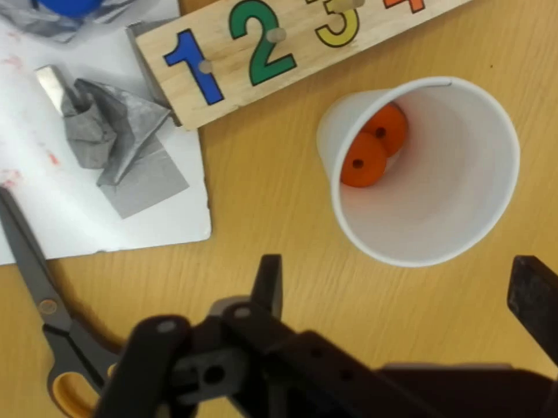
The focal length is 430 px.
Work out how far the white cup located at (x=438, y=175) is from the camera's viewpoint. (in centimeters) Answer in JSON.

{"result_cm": 23.8}

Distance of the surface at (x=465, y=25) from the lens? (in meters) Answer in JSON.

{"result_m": 0.263}

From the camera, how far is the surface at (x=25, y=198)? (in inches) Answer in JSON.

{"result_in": 10.5}

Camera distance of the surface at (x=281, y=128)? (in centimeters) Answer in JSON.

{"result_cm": 27.5}

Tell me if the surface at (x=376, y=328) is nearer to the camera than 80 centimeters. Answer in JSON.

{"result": true}

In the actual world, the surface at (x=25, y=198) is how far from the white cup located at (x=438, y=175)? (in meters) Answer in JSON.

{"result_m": 0.243}

